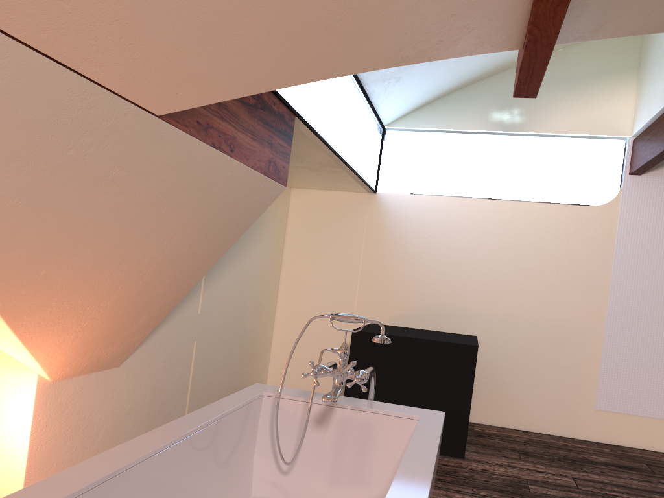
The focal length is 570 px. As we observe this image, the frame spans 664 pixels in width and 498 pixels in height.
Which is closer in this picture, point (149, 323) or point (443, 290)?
point (149, 323)

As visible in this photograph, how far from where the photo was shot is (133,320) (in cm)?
267

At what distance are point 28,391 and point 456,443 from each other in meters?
2.66

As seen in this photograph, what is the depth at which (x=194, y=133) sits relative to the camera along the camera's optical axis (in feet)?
6.20

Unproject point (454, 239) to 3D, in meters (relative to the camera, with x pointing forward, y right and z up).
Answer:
(5.01, 1.06, 0.28)

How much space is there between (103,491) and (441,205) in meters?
4.17

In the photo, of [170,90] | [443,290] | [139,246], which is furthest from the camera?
[443,290]

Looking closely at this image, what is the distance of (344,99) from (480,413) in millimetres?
2860

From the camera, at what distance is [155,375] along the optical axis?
11.1 ft

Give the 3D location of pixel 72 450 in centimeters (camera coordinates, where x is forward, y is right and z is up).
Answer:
(275, -124, -86)

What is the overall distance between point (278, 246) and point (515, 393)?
7.94ft

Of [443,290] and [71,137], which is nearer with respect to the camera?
[71,137]

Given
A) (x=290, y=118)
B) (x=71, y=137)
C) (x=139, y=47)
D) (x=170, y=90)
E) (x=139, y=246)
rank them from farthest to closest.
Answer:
1. (x=290, y=118)
2. (x=139, y=246)
3. (x=170, y=90)
4. (x=71, y=137)
5. (x=139, y=47)

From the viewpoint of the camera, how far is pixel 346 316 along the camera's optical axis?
208 centimetres

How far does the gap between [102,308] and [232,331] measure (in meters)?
2.12

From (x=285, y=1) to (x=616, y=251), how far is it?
4133mm

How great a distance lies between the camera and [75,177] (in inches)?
62.6

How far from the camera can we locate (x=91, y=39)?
48.8 inches

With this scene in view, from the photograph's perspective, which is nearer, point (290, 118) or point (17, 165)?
point (17, 165)

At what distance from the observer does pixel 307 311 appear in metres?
5.30

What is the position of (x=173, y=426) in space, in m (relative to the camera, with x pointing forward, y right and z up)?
(1.72, -0.47, -0.46)

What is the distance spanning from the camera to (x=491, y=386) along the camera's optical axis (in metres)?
4.91

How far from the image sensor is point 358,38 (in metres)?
1.70
